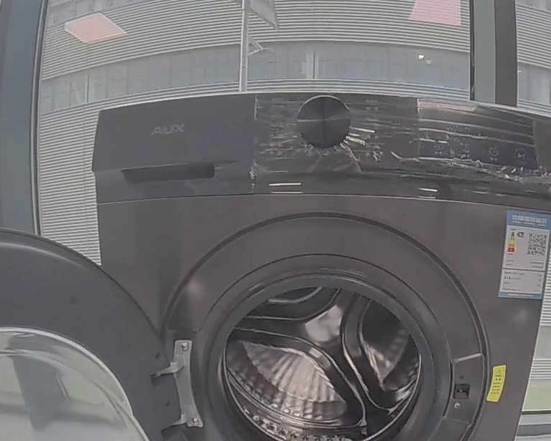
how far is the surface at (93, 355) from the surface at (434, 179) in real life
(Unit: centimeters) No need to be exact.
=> 42 centimeters.
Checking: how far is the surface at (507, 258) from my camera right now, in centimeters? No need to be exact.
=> 40 centimeters.
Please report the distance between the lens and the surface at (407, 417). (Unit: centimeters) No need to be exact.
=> 45 centimeters.
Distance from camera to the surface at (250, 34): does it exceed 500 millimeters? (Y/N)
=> Y.
